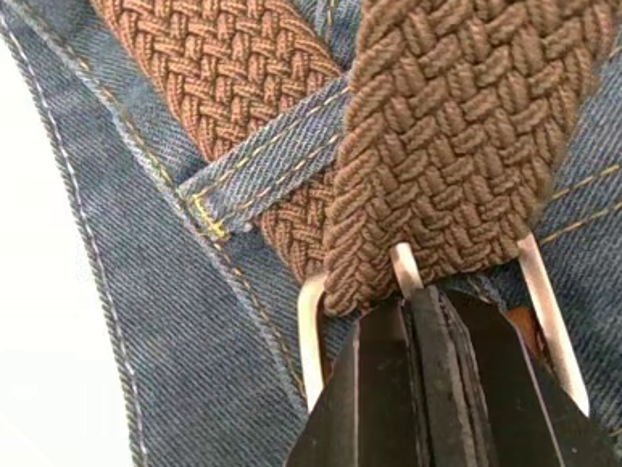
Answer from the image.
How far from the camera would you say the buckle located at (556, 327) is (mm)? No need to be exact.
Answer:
82
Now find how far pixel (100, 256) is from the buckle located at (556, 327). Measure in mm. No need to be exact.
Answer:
81
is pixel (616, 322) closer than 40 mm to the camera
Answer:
nope
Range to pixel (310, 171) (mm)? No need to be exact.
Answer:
100
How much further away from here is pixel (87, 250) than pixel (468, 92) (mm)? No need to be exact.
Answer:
51
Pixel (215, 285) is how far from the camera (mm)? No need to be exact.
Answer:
112
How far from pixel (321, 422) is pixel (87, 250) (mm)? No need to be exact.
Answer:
71
